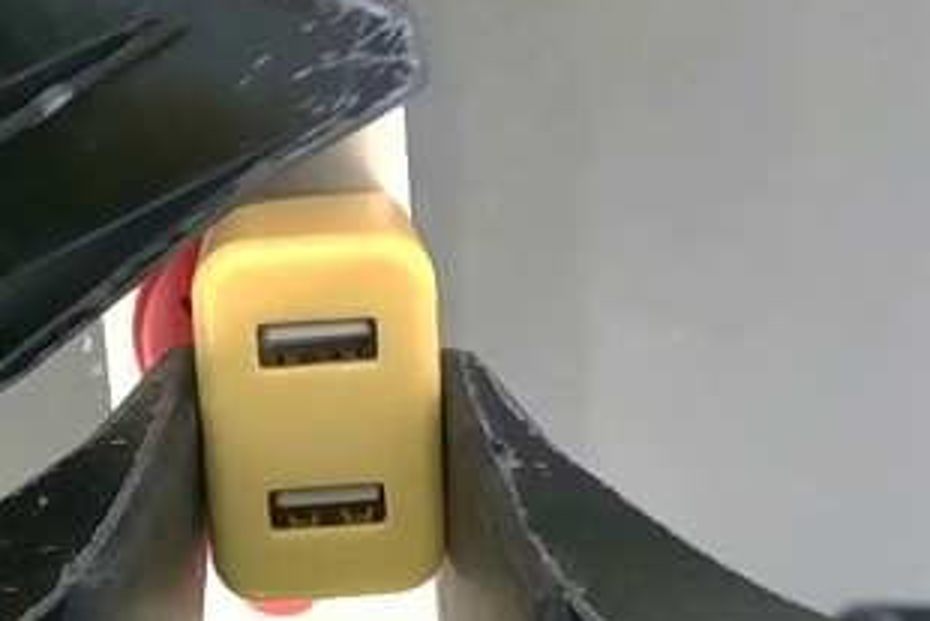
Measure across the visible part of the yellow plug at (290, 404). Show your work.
Real size ≈ 2.6 cm
Edges: (198, 412), (440, 392)
Size in the image = √((440 − 198)² + (412 − 392)²) = 243 px
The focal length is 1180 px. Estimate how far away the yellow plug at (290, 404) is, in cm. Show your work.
Depth = focal length × real size ÷ size in the image = 1180 × 2.6 ÷ 243 = 12.6 cm
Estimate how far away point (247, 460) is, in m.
0.127
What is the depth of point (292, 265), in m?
0.124
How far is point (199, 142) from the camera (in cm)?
14.0
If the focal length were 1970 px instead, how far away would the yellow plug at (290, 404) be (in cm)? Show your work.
Depth = focal length × real size ÷ size in the image = 1970 × 2.6 ÷ 243 = 21.1 cm
